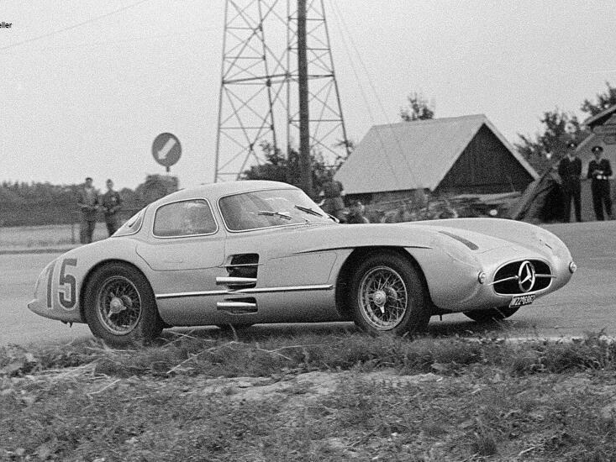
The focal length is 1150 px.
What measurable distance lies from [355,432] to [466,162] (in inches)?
1650

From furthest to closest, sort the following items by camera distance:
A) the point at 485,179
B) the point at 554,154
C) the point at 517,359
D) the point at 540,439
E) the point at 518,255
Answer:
the point at 554,154 > the point at 485,179 > the point at 518,255 > the point at 517,359 > the point at 540,439

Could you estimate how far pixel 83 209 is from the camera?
31566 millimetres

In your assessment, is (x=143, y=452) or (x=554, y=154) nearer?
(x=143, y=452)

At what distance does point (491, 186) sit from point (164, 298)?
39.9 m

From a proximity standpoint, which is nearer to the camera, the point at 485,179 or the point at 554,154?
the point at 485,179

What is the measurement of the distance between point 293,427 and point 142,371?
2019 mm

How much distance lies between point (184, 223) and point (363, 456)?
4.55m

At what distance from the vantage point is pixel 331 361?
694cm

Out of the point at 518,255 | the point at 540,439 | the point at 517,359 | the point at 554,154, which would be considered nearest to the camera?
the point at 540,439

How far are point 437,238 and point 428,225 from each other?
0.94 meters

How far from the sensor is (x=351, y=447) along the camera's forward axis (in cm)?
537

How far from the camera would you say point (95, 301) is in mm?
9530

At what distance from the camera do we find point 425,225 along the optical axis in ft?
30.0

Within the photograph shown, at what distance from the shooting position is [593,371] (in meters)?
5.86

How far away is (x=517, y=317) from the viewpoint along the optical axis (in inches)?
376

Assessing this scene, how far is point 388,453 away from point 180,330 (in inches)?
203

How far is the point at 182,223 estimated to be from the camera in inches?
373

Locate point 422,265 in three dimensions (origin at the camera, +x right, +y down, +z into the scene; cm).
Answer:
(81, 24, 814)

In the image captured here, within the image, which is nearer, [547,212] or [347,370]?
[347,370]

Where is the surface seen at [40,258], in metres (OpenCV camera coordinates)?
(-6.20, 0.63, 26.83)

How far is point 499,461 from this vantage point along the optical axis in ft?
16.3

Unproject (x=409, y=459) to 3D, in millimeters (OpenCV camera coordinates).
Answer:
(453, 1017, 5115)
